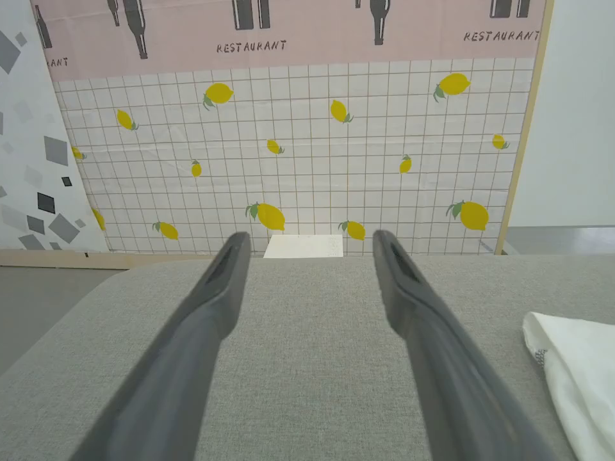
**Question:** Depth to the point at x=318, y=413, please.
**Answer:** 23.6 cm

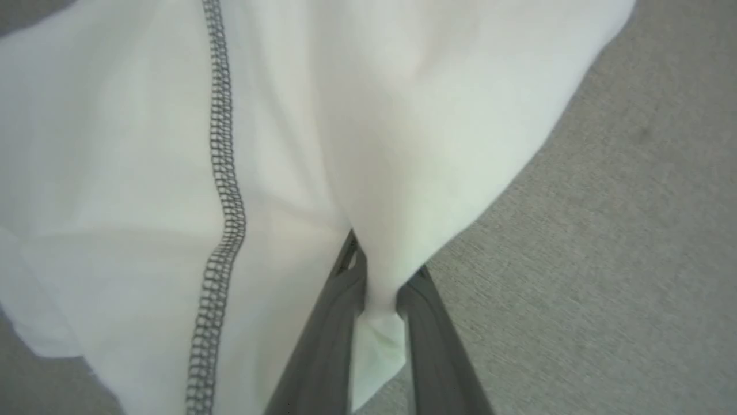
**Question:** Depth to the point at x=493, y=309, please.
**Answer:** 10.8 cm

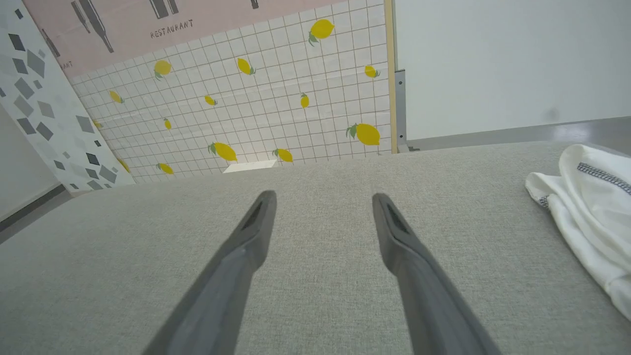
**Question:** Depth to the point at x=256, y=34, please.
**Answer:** 77.2 cm

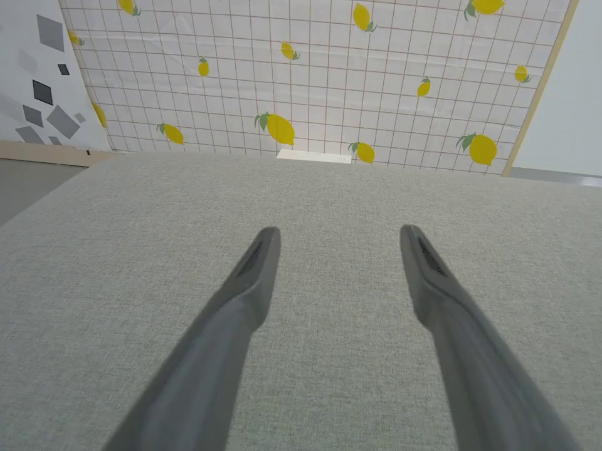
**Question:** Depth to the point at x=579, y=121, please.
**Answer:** 92.4 cm

